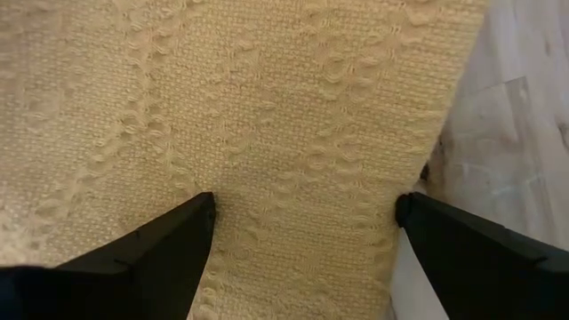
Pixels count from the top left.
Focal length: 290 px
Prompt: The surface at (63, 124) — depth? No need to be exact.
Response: ~11 cm

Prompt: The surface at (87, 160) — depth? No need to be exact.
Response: ~11 cm

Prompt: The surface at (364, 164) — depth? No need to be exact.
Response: ~10 cm

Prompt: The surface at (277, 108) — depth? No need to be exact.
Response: ~10 cm

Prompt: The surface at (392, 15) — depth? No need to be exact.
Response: ~10 cm

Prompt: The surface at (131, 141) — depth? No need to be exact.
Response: ~11 cm

